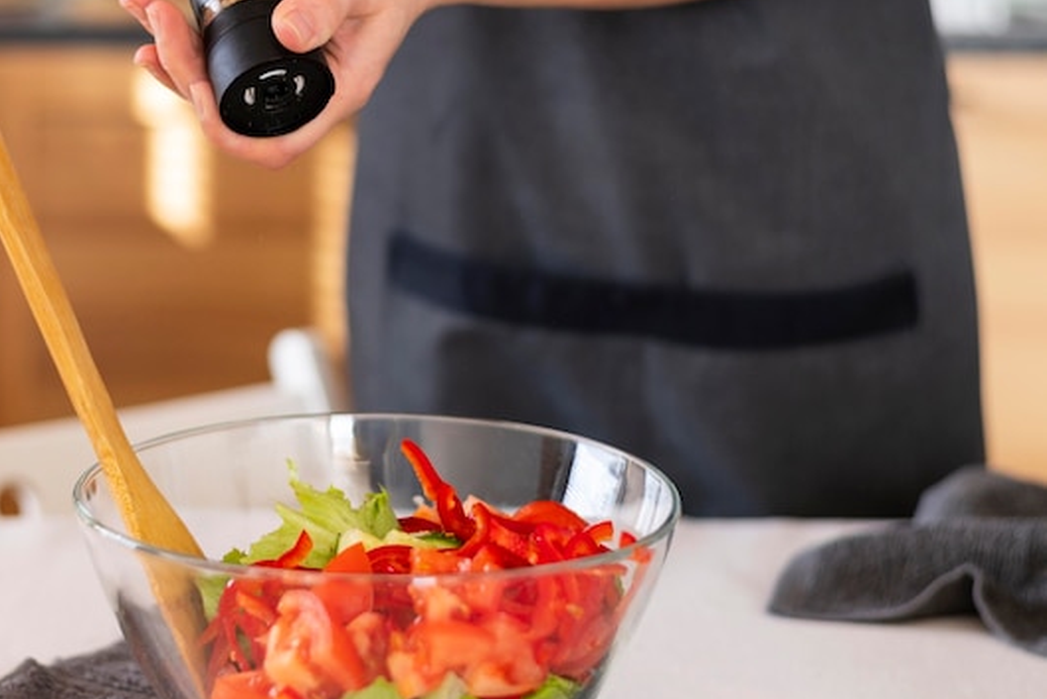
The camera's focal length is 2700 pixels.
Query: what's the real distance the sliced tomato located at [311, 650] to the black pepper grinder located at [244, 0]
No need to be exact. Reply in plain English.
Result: As the crow flies, the sliced tomato located at [311, 650] to the black pepper grinder located at [244, 0] is 12 inches.
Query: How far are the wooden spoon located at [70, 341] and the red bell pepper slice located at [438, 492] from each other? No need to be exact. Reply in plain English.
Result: The segment joining the wooden spoon located at [70, 341] and the red bell pepper slice located at [438, 492] has a length of 6 inches.
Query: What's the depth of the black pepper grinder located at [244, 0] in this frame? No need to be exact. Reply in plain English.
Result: The range from the camera to the black pepper grinder located at [244, 0] is 45 inches.
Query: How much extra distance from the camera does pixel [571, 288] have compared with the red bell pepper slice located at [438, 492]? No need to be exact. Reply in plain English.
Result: The extra depth of pixel [571, 288] over the red bell pepper slice located at [438, 492] is 23 inches.
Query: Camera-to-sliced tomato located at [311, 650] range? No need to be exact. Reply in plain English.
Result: The depth of the sliced tomato located at [311, 650] is 37 inches.
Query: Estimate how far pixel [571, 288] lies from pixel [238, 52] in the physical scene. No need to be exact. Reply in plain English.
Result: Between pixel [238, 52] and pixel [571, 288], the distance is 22 inches.
